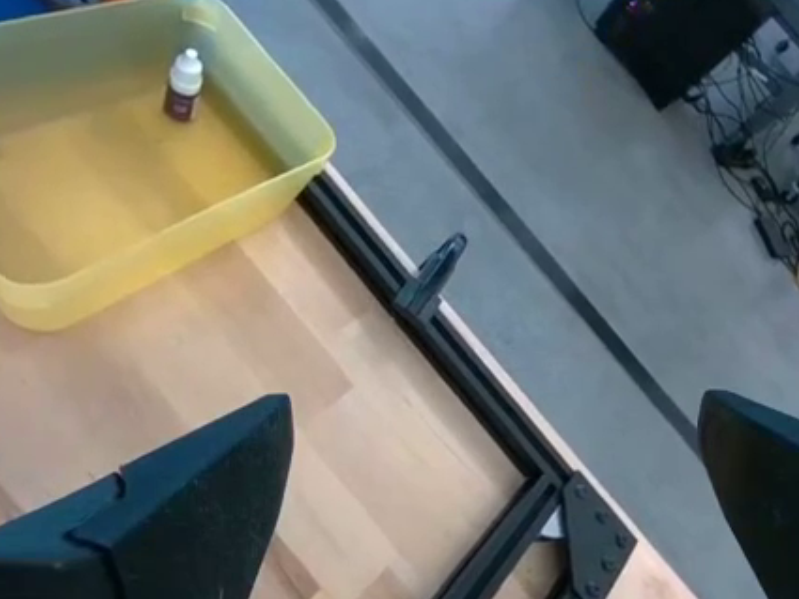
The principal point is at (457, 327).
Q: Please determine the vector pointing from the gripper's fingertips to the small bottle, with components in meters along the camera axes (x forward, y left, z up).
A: [0.244, 0.166, 0.152]
